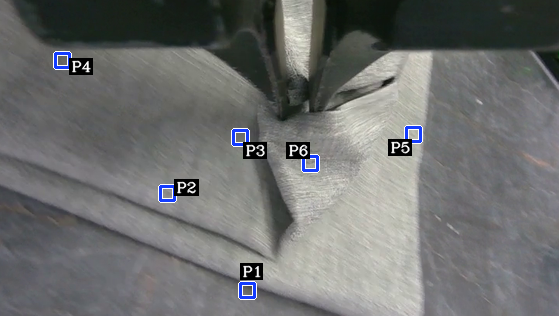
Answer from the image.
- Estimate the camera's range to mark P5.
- The camera is 220 mm from mark P5.
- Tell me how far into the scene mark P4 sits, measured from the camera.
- It's about 113 mm away.
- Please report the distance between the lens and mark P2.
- Around 126 mm.
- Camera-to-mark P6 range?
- Maybe 147 mm.
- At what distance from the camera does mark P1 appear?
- Somewhere near 135 mm.
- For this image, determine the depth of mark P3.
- About 148 mm.
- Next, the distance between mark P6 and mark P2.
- That's roughly 60 mm.
